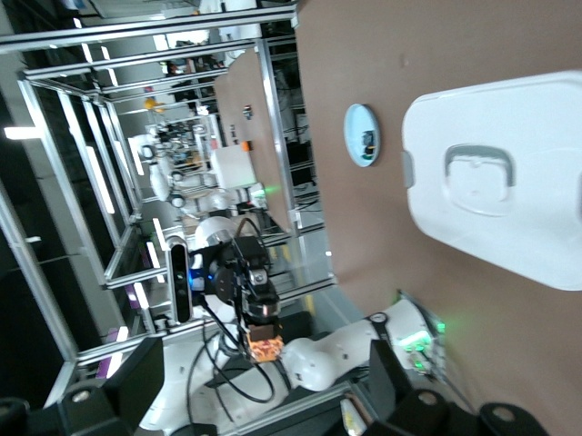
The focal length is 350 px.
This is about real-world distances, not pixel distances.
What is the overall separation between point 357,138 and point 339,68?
236 mm

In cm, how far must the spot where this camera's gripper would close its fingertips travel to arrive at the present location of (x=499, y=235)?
41.3

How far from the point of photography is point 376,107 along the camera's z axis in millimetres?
951

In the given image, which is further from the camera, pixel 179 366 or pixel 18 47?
pixel 18 47

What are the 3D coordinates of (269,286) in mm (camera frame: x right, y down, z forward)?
(-17, 49, 258)

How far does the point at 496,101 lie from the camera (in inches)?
16.28

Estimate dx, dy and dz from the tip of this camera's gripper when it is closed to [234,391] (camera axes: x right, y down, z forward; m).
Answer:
(-0.124, 0.331, 0.632)

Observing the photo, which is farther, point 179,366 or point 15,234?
point 15,234

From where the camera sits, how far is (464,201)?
0.508 metres

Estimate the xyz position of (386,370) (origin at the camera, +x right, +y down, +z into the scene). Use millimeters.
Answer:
(32, 52, 122)

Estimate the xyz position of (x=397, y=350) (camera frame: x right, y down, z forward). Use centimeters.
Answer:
(28.8, 36.1, 96.7)

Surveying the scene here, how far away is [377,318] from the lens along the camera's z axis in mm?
1005

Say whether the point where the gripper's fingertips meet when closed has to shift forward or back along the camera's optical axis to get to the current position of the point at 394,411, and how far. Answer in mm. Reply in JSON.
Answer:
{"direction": "back", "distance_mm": 62}

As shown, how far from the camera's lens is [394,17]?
2.582 ft

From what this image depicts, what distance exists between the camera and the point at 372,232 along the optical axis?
1169 mm

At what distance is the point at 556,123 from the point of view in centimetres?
35.4

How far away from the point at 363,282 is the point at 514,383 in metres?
0.663

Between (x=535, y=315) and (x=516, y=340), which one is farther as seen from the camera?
(x=516, y=340)

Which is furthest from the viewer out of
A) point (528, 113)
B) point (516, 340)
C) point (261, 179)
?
point (261, 179)

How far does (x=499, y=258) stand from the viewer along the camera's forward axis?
472 mm

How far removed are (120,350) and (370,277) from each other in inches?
42.27

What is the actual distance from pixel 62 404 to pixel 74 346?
1657 mm

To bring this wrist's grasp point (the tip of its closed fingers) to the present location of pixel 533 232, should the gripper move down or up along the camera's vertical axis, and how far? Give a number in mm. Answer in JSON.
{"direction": "up", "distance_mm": 45}

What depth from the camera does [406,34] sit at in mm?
761

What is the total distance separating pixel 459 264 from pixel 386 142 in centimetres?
37.1

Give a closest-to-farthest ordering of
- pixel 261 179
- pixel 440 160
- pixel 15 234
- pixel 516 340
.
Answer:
pixel 440 160 < pixel 516 340 < pixel 15 234 < pixel 261 179

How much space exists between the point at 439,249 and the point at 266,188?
6.305ft
